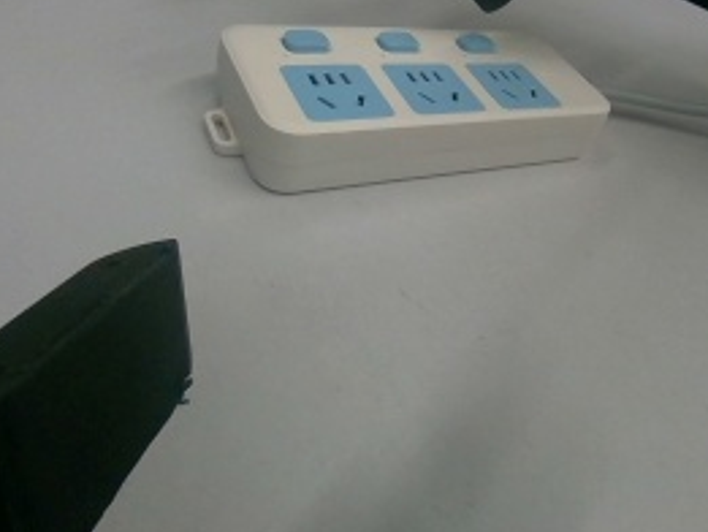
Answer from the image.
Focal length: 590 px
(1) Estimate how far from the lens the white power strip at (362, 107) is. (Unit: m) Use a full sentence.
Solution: Relative to the camera, the white power strip at (362, 107) sits at a depth of 0.214 m.
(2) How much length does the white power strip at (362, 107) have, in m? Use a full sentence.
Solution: At full length, the white power strip at (362, 107) measures close to 0.165 m.
